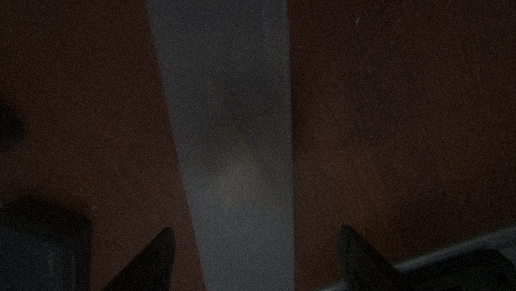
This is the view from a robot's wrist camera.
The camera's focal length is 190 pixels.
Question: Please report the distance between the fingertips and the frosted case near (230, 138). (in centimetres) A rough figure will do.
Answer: 5cm.

